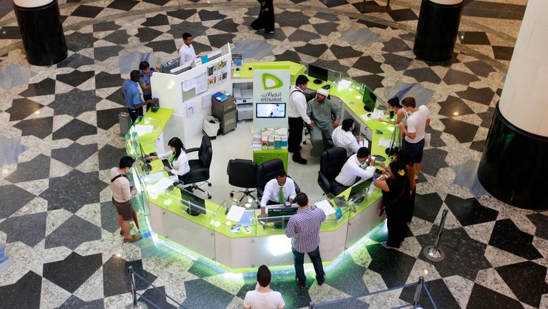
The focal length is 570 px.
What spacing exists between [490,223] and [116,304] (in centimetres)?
506

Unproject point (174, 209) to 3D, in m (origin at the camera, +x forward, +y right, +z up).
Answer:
(6.82, -1.20, -0.66)

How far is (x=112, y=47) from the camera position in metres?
11.8

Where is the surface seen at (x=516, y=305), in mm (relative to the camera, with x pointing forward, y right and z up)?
(6697, 2859, -1786)

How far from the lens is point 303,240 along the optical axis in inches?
244

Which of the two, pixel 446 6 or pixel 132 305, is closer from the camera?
pixel 132 305

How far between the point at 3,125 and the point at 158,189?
4.10 m

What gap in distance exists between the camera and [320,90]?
8618 mm

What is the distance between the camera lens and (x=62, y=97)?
10.3 meters

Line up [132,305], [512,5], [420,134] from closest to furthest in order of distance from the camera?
[132,305] < [420,134] < [512,5]

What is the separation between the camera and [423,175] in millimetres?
8712

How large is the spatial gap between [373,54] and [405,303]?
652 centimetres

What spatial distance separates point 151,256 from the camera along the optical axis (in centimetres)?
716

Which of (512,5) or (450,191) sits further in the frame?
(512,5)

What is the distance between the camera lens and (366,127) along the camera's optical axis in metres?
8.52

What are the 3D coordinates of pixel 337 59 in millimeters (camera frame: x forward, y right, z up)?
(11712, 1303, 1962)

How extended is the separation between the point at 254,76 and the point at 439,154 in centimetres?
336

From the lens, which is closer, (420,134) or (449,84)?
(420,134)

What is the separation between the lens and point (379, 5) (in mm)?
13837

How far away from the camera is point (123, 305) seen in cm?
654

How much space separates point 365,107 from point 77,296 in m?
4.95

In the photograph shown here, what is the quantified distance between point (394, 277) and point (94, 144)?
16.9ft

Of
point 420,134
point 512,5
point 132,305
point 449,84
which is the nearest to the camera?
point 132,305
